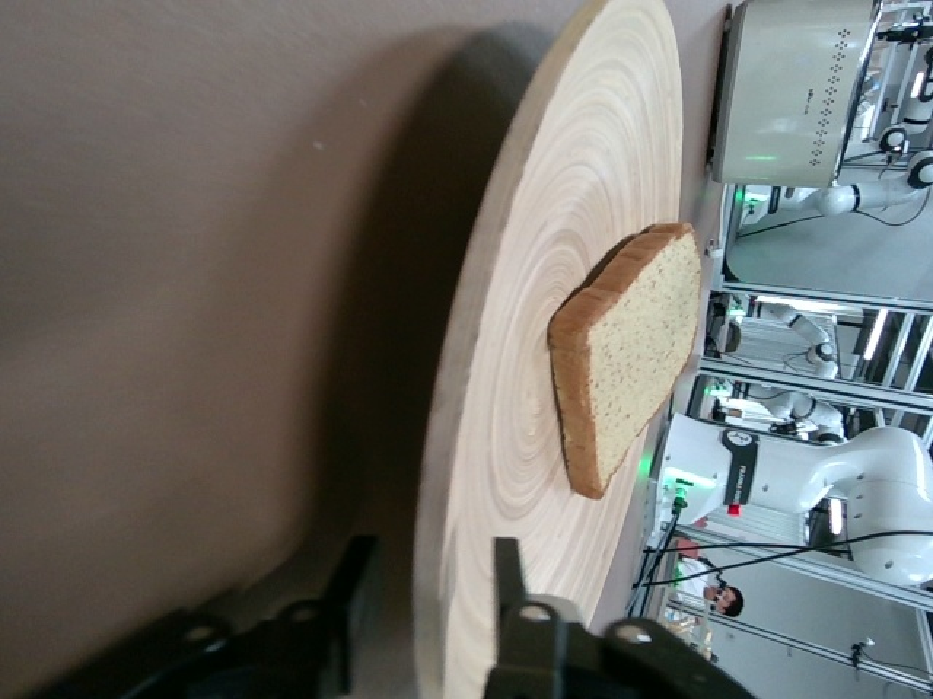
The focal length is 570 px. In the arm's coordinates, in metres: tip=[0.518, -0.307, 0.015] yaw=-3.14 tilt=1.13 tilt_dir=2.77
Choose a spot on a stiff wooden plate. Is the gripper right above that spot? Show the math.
Stiff wooden plate: at (588, 166)
Going straight down, the gripper lands at: (377, 547)
Offset right in the image ≈ 0.136 m
Offset up in the image ≈ 0.099 m
Image right, in the arm's axes = (cos(yaw), sin(yaw)) = (cos(-3.14), sin(-3.14)) = (-1.000, -0.002)
Image up, in the arm's axes = (-sin(yaw), cos(yaw)) = (0.002, -1.000)
Move = offset right × image right + offset up × image up = 0.136 × (-1.000, -0.002) + 0.099 × (0.002, -1.000) = (-0.136, -0.099) m
Goal = tip + move = (0.518, -0.307) + (-0.136, -0.099) = (0.382, -0.406) m
Length of the move = √((-0.136)² + (-0.099)²) = 0.168 m
Lined up (within 0.02 m)? 0.168 ≥ 0.02, so no
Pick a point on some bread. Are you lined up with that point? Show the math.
Bread: at (620, 338)
Going straight down, the gripper lands at: (377, 547)
Offset right in the image ≈ 0.155 m
Offset up in the image ≈ 0.017 m
Image right, in the arm's axes = (cos(yaw), sin(yaw)) = (cos(-3.14), sin(-3.14)) = (-1.000, -0.002)
Image up, in the arm's axes = (-sin(yaw), cos(yaw)) = (0.002, -1.000)
Move = offset right × image right + offset up × image up = 0.155 × (-1.000, -0.002) + 0.017 × (0.002, -1.000) = (-0.155, -0.017) m
Goal = tip + move = (0.518, -0.307) + (-0.155, -0.017) = (0.363, -0.324) m
Length of the move = √((-0.155)² + (-0.017)²) = 0.156 m
Lined up (within 0.02 m)? 0.156 ≥ 0.02, so no
